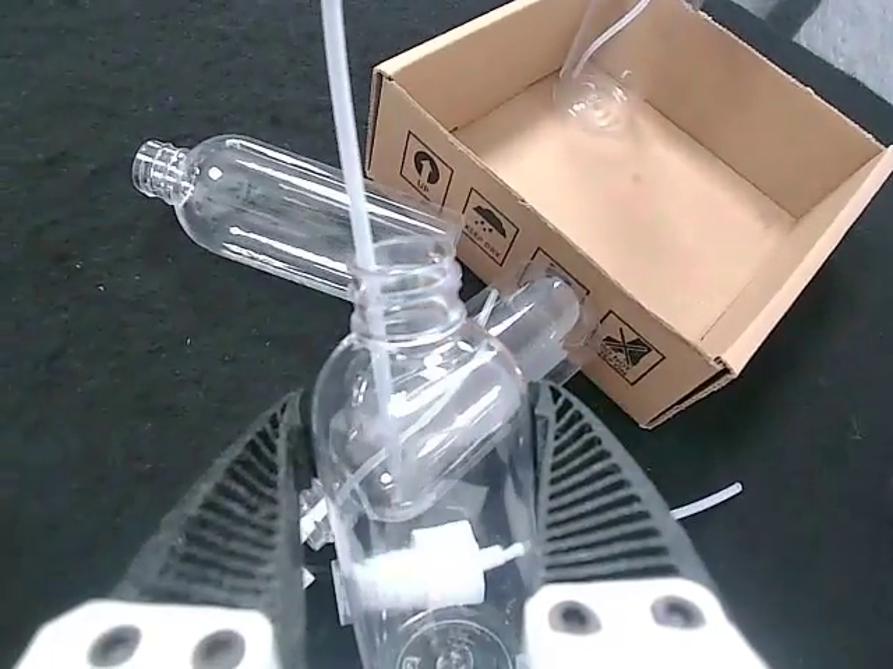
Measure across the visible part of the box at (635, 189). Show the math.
Real span ≈ 15.5 cm
Edges: (435, 38), (790, 306)
Span in the image = √((790 − 435)² + (306 − 38)²) = 445 px
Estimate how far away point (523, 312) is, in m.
0.204
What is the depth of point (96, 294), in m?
0.213
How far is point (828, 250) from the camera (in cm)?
22.4
